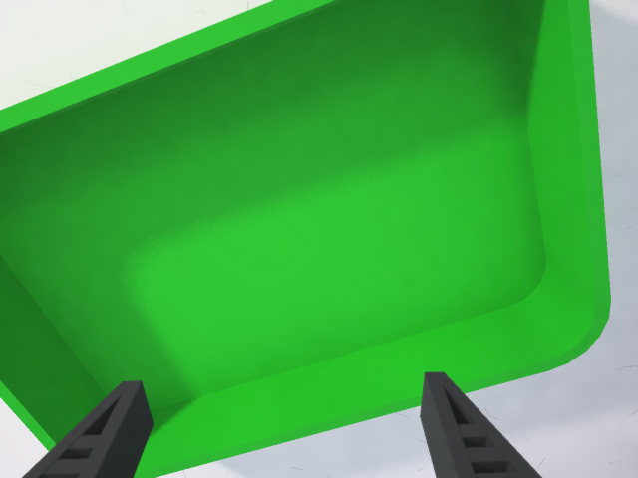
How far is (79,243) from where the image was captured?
0.658 ft

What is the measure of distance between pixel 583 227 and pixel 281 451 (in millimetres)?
207

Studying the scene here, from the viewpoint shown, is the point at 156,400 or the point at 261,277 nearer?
the point at 261,277

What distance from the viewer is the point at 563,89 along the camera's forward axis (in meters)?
0.14

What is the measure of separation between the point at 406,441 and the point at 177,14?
0.25 metres

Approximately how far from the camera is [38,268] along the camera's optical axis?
0.21 m

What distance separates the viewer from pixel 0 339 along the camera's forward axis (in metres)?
0.19

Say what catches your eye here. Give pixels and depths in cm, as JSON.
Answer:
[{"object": "tray", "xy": [304, 221], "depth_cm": 19.9}]

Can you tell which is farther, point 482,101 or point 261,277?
point 261,277

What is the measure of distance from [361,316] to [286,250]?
0.172 ft

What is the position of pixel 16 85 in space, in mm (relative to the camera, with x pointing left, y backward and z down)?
(120, -174, -61)

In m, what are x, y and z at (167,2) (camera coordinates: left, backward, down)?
(0.056, -0.163, -0.088)

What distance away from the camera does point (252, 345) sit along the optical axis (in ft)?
0.75

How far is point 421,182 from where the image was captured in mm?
192

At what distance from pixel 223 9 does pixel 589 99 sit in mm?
131

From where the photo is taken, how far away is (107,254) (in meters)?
0.20

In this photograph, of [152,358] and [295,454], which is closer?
[152,358]

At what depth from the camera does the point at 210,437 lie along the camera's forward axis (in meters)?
0.21
